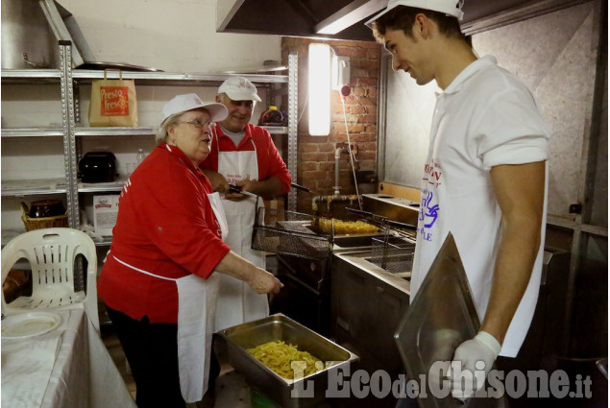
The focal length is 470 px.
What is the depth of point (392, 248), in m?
2.66
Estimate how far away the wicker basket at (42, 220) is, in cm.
368.6
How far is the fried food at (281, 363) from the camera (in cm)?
222.4
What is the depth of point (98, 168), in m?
3.83
